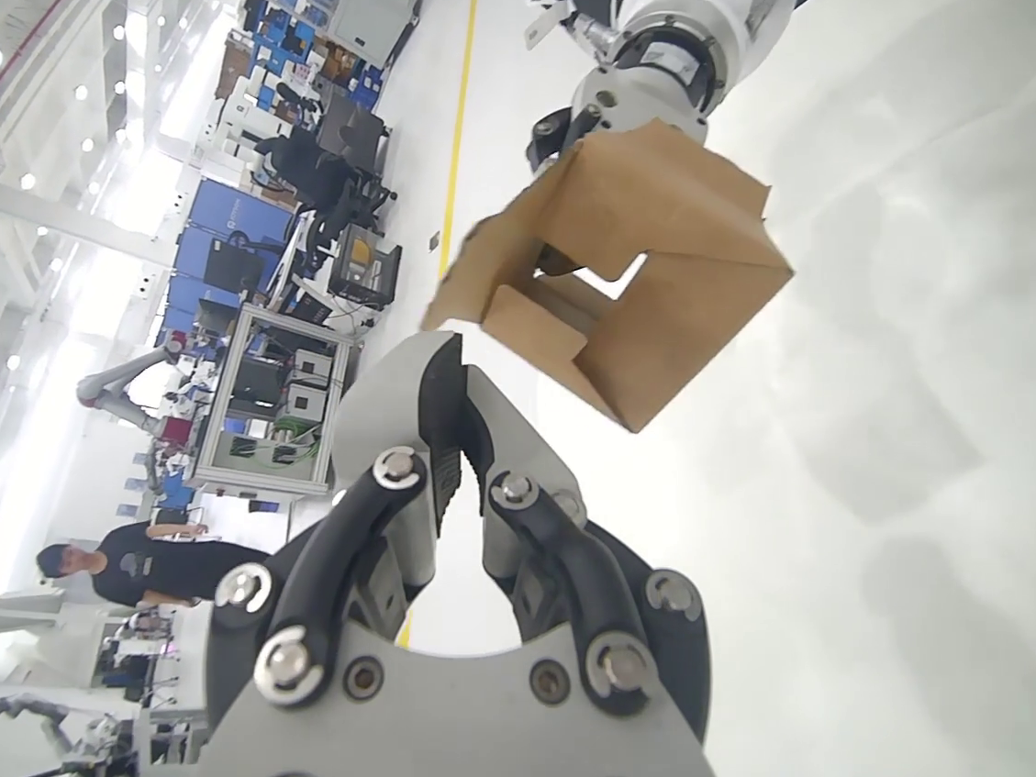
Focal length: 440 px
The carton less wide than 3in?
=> no
